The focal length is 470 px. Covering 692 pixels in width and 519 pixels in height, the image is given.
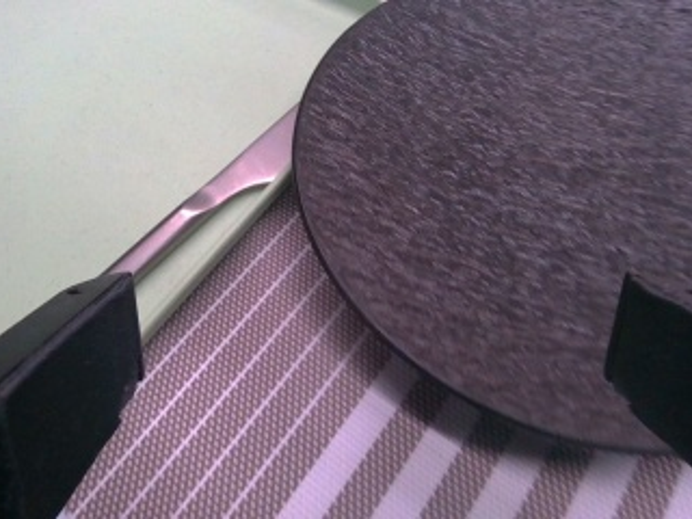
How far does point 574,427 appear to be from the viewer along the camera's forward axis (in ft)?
0.441

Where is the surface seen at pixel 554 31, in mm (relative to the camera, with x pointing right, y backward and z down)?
(93, -212, -102)

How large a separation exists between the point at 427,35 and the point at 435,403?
0.154 m

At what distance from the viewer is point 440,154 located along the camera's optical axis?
0.183 m

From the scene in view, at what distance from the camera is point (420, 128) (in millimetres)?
188

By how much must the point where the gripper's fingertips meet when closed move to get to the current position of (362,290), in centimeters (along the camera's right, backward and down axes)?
(0.1, -3.7, 0.3)

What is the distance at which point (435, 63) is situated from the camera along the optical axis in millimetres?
202

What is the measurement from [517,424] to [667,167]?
0.401ft

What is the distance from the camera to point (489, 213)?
0.569 ft

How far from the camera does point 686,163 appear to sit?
0.607 feet

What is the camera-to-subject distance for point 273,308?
173 millimetres

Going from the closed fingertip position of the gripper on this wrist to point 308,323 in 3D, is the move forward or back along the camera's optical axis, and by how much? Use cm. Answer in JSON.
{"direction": "forward", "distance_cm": 5.8}

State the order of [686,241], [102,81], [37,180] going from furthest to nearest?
[102,81] > [37,180] > [686,241]

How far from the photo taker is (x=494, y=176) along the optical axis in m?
0.181

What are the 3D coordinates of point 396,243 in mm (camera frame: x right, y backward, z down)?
(17, -162, -6)

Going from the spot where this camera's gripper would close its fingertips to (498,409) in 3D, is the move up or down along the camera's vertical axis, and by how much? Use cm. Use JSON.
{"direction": "down", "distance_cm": 3.6}

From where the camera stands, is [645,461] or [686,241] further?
[686,241]

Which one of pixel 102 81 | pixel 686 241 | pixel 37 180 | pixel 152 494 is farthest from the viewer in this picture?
pixel 102 81

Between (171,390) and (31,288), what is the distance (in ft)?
0.239

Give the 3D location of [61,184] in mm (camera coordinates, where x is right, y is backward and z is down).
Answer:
(-124, -200, -33)

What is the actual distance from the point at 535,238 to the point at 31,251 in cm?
19.5

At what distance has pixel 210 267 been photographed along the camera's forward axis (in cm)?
17.8

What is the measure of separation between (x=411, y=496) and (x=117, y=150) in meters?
0.186

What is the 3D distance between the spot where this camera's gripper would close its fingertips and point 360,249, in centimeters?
4.6

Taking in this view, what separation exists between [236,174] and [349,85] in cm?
5.9

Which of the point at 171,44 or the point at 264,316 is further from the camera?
the point at 171,44

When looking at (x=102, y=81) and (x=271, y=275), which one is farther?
(x=102, y=81)
